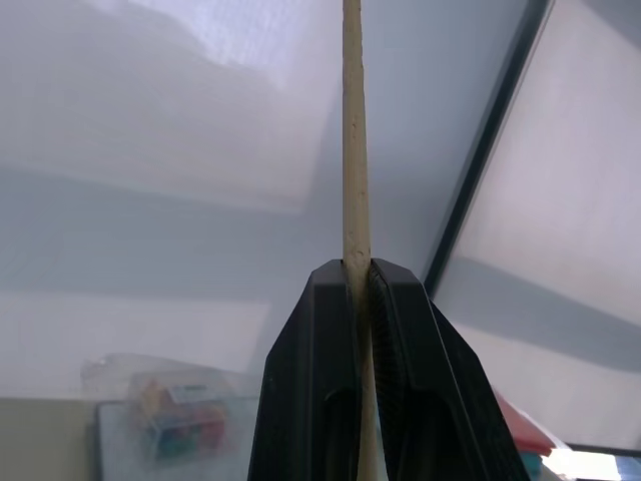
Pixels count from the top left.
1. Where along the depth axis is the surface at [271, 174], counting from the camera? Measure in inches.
27.8 inches
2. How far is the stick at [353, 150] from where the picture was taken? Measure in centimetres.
10.1 centimetres
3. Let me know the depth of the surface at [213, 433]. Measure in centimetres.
45.0 centimetres
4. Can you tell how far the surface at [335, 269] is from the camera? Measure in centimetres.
8.9 centimetres
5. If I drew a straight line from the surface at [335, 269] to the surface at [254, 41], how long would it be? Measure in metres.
0.646 metres
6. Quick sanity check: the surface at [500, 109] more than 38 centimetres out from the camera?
yes
